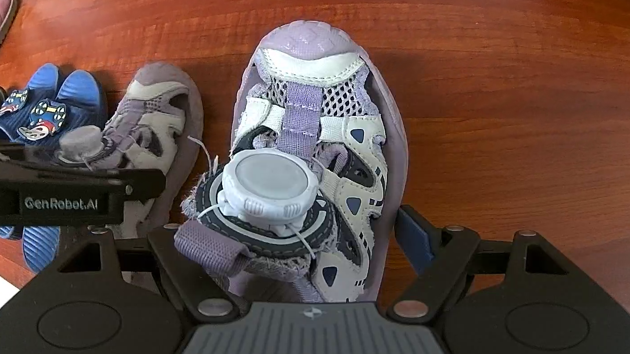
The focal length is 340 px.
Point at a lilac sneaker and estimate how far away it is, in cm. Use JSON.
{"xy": [295, 219], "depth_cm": 8.3}
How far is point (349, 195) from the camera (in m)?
0.112
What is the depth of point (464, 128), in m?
0.221
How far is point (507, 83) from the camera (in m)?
0.227
